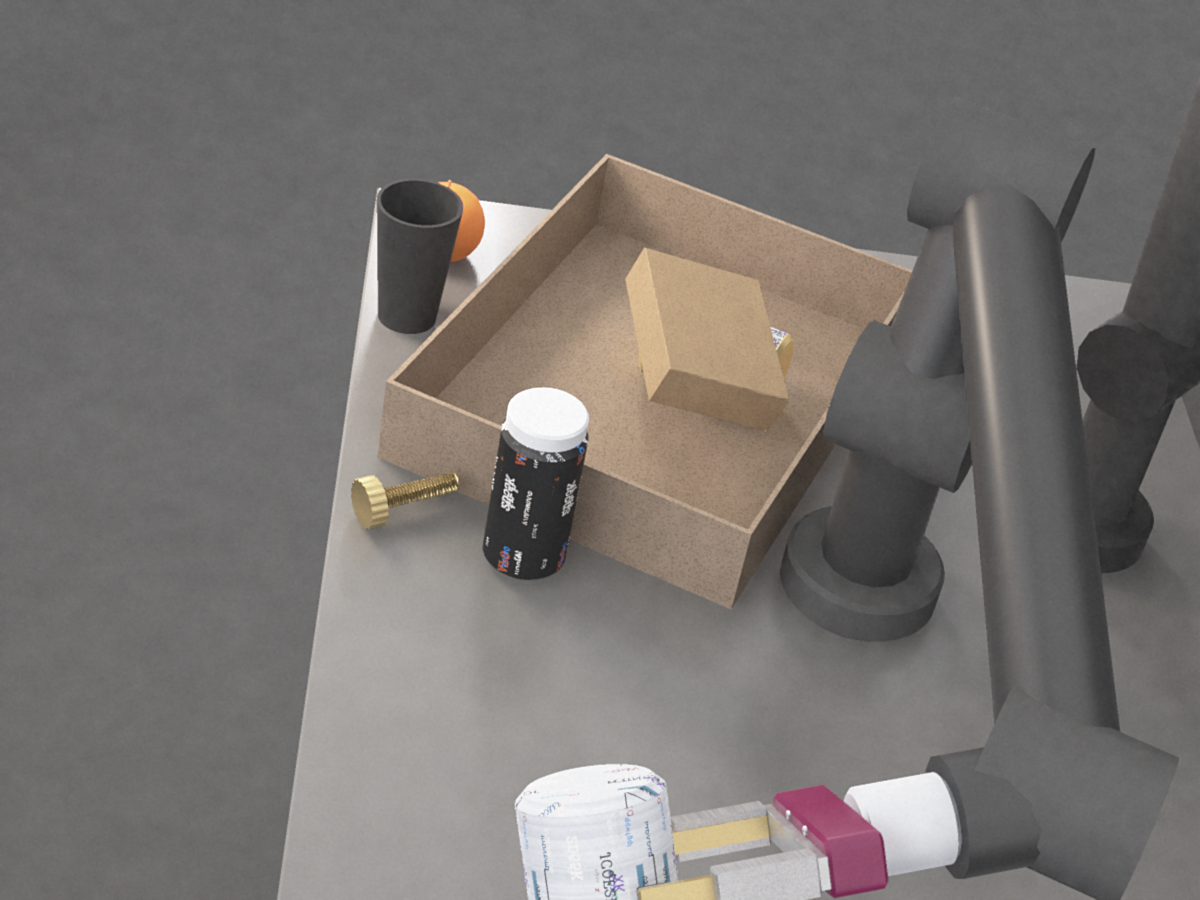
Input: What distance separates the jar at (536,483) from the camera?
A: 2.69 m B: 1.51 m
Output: B
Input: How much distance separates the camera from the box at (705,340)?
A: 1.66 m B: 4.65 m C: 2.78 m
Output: A
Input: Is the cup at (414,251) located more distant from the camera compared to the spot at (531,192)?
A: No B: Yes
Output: A
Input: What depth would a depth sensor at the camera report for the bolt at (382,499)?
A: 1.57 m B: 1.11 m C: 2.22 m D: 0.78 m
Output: A
